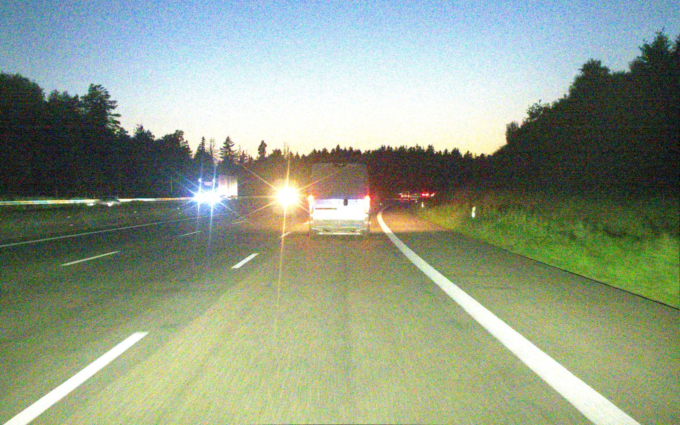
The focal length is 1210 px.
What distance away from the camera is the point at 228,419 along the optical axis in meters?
8.28

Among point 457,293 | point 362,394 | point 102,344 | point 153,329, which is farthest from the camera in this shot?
point 457,293

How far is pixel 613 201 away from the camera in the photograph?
3822 cm

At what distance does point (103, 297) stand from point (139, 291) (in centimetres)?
115

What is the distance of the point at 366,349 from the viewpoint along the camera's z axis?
12.1 metres

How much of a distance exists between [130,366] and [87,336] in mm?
2245

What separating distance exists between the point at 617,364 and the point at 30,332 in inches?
244

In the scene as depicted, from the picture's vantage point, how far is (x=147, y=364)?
10.8 metres

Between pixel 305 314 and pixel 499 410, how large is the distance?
683 cm

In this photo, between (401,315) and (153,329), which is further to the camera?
(401,315)

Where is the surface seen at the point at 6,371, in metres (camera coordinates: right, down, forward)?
(-2.83, 1.39, 10.38)

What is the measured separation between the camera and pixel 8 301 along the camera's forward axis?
16.7m

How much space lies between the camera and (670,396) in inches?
371

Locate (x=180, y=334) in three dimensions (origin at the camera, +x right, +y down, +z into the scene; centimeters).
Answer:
(-171, 136, 1317)

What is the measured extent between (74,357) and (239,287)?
846cm

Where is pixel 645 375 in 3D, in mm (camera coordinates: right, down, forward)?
(2674, 1442, 10535)

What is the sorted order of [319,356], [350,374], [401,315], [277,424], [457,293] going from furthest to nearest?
[457,293] > [401,315] > [319,356] > [350,374] > [277,424]

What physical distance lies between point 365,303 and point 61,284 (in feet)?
18.1

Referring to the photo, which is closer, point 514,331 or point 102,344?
point 102,344

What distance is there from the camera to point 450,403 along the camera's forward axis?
904cm

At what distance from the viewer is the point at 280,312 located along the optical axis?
612 inches

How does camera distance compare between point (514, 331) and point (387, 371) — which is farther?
point (514, 331)

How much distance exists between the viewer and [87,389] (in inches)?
372
